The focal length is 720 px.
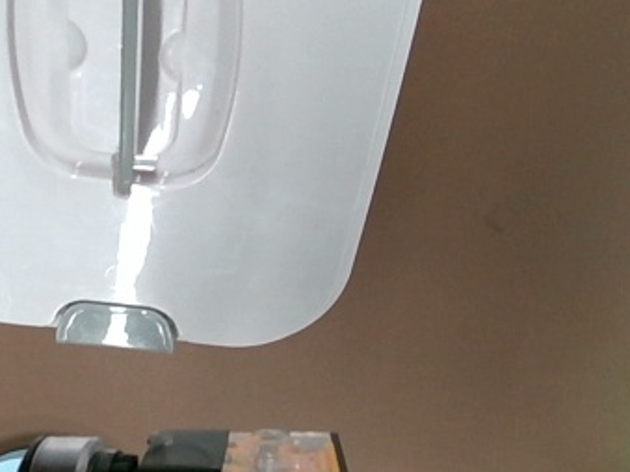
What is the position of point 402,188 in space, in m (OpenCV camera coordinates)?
(0.061, -0.034, 0.526)

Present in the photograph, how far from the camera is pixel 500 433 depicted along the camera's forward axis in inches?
26.72

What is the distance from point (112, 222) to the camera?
0.345m

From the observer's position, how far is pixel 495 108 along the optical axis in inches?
19.57

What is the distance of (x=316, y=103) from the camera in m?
0.320

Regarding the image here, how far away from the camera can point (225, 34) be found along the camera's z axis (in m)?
0.301

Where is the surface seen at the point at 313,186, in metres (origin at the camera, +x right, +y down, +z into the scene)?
(-0.002, -0.023, 0.342)

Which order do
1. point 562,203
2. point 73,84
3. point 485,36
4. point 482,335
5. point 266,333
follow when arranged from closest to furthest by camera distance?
point 73,84 → point 266,333 → point 485,36 → point 562,203 → point 482,335

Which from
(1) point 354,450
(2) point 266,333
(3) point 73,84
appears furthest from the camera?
(1) point 354,450

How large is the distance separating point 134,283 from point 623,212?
368 millimetres

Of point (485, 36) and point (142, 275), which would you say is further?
point (485, 36)

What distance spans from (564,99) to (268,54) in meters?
0.265

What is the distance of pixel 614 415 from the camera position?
0.673 meters

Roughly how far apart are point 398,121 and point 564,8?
0.392ft

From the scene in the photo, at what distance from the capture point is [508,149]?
51.5 centimetres

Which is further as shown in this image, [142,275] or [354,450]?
[354,450]

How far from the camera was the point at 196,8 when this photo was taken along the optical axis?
29.4 centimetres

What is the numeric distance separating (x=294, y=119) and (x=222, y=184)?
0.154 feet

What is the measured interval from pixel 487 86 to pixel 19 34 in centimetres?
30.7

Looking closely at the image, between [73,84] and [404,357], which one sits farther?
[404,357]

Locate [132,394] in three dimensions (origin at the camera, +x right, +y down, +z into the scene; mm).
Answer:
(-164, 143, 628)

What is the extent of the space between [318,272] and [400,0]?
13.7cm

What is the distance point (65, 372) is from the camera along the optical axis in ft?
1.999
